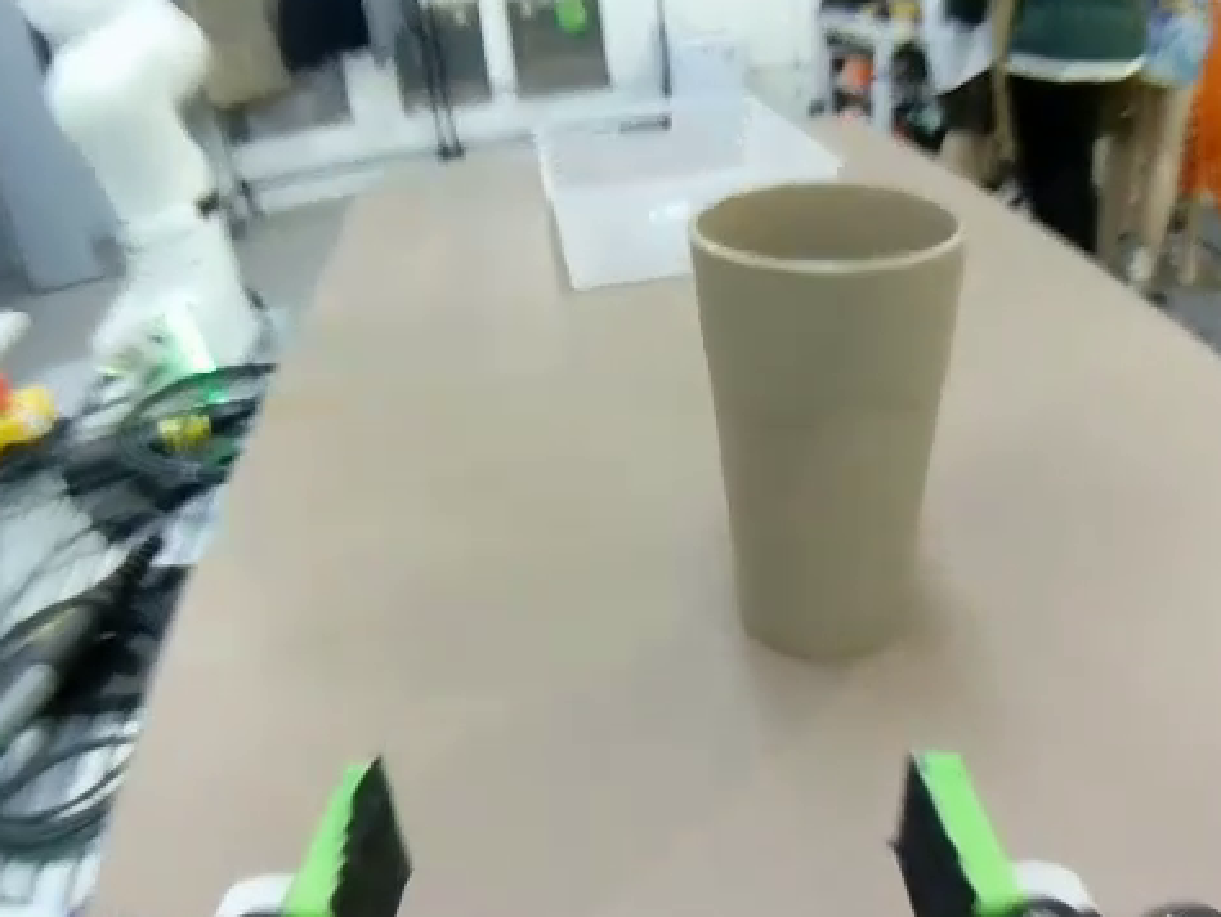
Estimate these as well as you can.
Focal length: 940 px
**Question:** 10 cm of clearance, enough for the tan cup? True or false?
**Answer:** True

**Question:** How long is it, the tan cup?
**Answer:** ~16.8 cm

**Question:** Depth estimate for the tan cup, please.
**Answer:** ~24.4 cm

